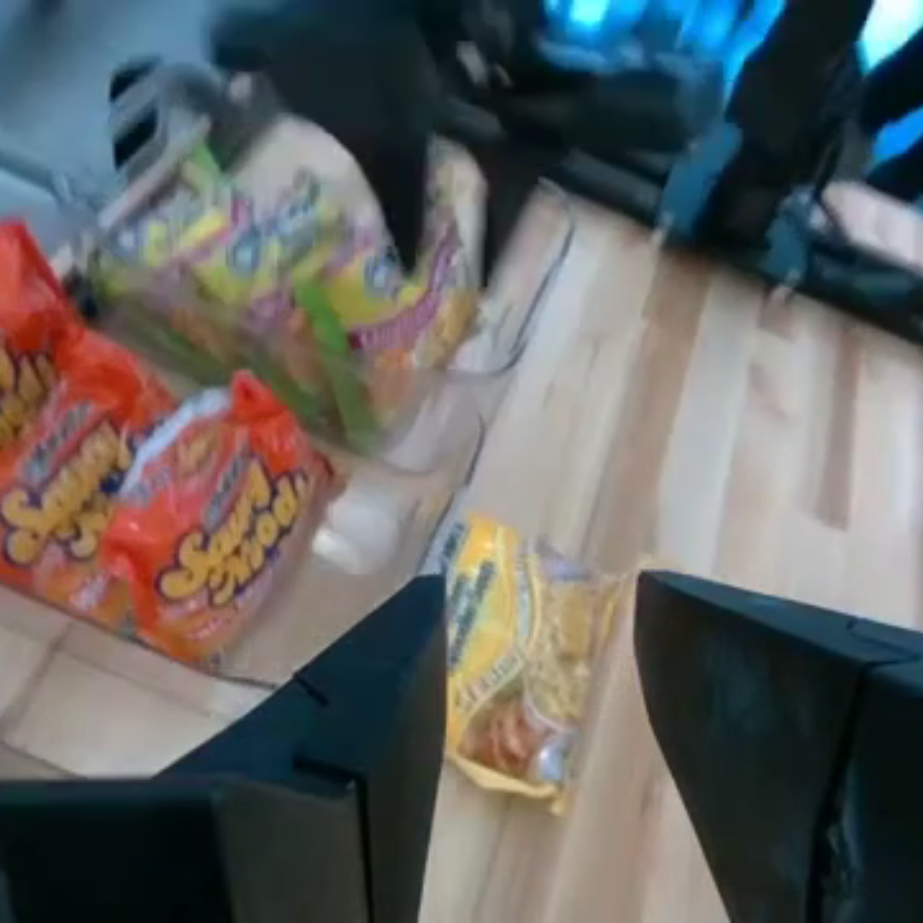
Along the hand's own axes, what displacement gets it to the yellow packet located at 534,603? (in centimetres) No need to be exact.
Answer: 2 cm right; 15 cm down; 28 cm forward
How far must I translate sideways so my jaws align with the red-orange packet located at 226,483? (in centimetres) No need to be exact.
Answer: 11 cm left
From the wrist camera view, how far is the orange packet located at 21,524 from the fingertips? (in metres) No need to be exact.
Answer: 0.31 m
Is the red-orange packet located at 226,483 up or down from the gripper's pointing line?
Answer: Down
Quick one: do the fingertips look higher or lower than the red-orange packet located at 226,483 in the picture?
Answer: Lower
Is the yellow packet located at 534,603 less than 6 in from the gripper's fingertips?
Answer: No
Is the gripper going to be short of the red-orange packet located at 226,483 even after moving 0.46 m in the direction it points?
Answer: No
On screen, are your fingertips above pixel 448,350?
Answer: No
